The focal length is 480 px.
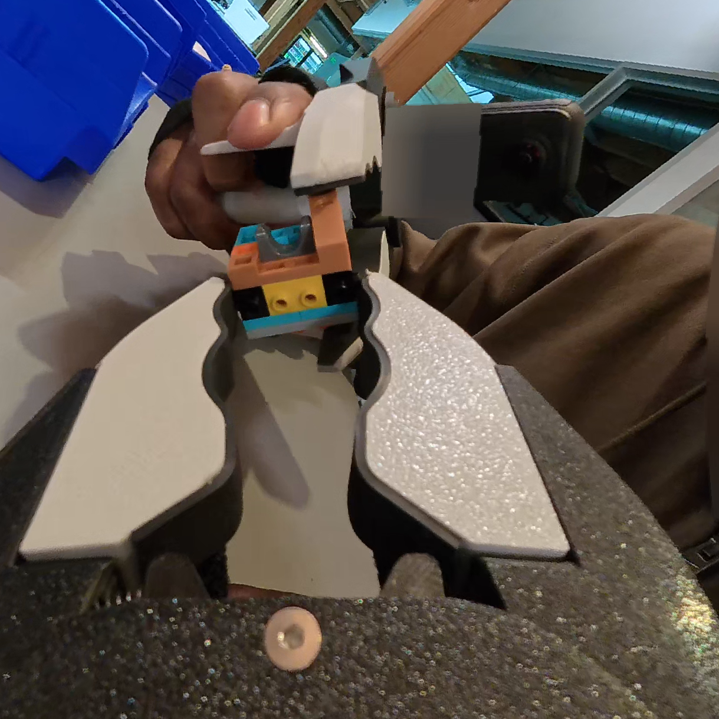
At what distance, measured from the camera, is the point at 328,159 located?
0.387 feet

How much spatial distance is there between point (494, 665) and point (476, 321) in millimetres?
368

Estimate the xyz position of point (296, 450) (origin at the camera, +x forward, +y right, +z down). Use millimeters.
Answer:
(303, -42, 56)

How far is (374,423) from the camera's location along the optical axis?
0.083 meters

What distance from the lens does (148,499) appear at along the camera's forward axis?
67mm

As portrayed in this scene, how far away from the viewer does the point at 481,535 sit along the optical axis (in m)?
0.069

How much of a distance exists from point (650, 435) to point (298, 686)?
11.80 inches

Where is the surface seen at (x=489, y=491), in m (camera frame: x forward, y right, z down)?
(0.075, 0.018, 0.019)

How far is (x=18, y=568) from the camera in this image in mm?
58

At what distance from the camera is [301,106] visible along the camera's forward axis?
154 mm

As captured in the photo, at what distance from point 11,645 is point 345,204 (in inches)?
7.76

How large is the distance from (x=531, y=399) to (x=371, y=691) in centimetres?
5.7

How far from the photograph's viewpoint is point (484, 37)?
4324 mm

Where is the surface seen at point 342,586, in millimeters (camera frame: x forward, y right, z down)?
(258, -11, 115)

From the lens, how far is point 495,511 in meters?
0.072

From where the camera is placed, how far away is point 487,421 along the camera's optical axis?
0.281ft

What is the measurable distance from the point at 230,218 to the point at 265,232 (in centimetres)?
10.0

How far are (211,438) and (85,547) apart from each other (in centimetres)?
2.3
